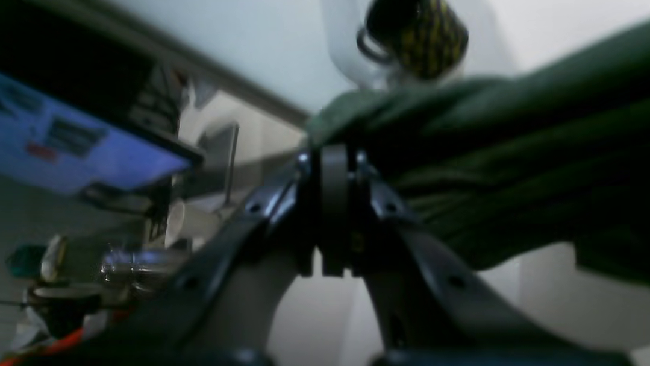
What is the distance between the camera and pixel (553,17)? Round it. 0.31 m
Figure out whether pixel (176,87) or pixel (381,60) is nearer the camera. Pixel (381,60)
What's the distance between pixel (405,78) and pixel (229,157)? Round it. 0.51 m
Say how far pixel (553,17) is from pixel (381,60). Round it. 0.18 m
Given pixel (290,310) and pixel (405,78), return the one closer to the camera. Pixel (405,78)
Find the depth of pixel (497,15). Round it. 0.36 m
Depth estimate for pixel (229,157), please. Round it. 0.80 m
